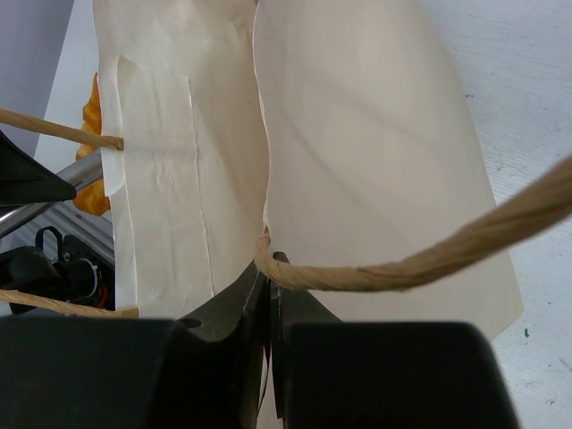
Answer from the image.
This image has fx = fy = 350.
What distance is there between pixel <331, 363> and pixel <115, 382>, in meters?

My estimate is 0.019m.

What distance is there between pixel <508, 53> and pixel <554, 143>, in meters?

My estimate is 0.097m.

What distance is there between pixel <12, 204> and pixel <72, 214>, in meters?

My estimate is 0.347m.

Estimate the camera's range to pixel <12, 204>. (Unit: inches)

13.1in from the camera.

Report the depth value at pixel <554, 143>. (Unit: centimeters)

Roughly 31.7cm from the viewpoint.

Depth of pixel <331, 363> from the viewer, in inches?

That's 1.2in.

